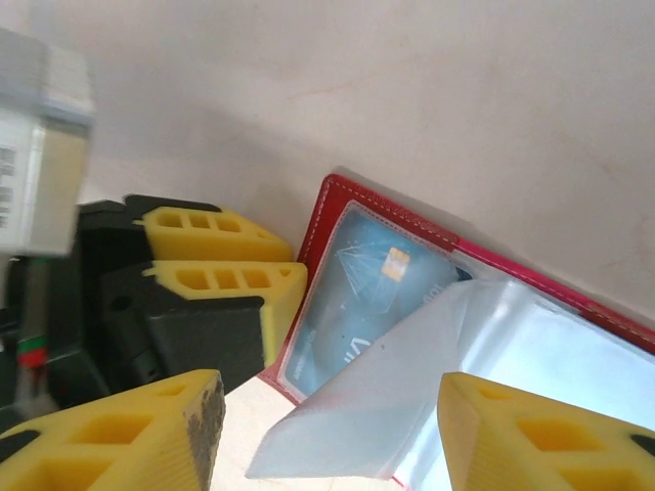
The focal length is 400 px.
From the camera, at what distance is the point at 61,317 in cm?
10.9

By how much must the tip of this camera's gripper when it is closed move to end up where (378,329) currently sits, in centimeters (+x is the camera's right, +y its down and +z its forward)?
(1.8, -0.2, 5.8)

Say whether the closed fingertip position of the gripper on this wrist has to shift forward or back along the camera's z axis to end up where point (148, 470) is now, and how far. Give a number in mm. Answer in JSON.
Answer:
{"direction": "back", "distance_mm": 35}

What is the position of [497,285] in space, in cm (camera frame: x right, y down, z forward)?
(5.8, 1.4, 13.5)

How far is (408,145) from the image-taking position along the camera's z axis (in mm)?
146

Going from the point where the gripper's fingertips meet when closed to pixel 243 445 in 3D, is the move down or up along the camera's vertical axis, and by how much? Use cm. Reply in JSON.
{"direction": "down", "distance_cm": 7.4}

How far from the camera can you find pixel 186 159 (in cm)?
20.8

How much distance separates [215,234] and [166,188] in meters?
0.077

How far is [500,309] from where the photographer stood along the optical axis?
0.135m

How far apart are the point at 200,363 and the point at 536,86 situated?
139 mm

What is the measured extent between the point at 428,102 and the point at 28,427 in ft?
0.455

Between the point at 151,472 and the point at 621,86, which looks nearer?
the point at 151,472

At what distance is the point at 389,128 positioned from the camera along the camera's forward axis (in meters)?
0.149

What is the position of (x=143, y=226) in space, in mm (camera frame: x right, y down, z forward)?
(-67, -7, 149)

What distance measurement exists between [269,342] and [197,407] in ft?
0.223

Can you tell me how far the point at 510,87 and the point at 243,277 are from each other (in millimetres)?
109

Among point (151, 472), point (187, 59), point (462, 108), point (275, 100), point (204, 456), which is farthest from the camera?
point (187, 59)

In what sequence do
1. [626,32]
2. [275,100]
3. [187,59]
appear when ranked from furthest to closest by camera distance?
[187,59], [275,100], [626,32]

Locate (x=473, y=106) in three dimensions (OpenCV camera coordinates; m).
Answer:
(0.049, -0.046, 0.133)

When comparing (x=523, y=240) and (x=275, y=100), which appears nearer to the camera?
(x=523, y=240)

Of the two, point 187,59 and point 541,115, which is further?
point 187,59

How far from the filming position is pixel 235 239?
16.6 centimetres

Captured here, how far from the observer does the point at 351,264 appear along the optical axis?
157 millimetres

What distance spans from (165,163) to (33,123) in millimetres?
141

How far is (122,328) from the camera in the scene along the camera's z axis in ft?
0.380

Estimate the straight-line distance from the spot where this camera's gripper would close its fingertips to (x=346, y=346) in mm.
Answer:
67

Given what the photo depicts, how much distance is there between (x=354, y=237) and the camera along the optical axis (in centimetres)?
15.6
